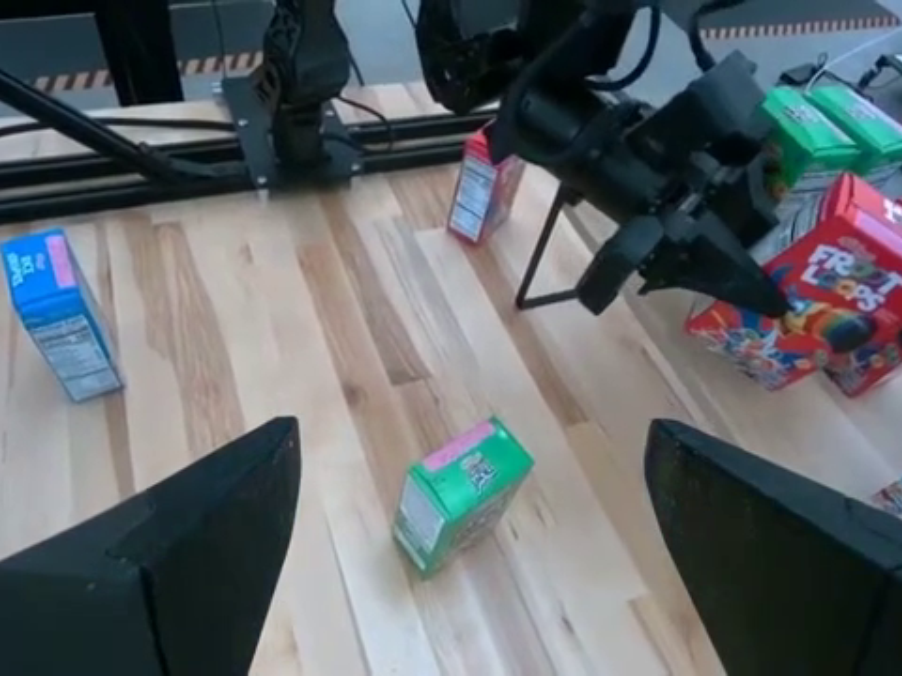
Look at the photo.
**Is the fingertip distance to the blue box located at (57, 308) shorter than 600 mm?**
yes

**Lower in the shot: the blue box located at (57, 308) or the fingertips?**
In the shot, the fingertips appear lower than the blue box located at (57, 308).

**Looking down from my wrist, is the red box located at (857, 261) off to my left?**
no

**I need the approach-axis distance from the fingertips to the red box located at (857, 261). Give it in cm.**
Roughly 20.9 cm.

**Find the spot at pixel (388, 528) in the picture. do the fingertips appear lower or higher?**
In the picture, the fingertips appear higher than the spot at pixel (388, 528).

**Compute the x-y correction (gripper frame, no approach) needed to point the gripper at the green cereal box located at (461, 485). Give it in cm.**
You'd move 1.3 cm right and 15.7 cm down.

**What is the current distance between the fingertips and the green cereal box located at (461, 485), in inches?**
Close to 10.7 in.

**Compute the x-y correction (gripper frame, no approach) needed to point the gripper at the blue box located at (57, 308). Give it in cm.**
Move the gripper 26.6 cm left and 7.0 cm down.

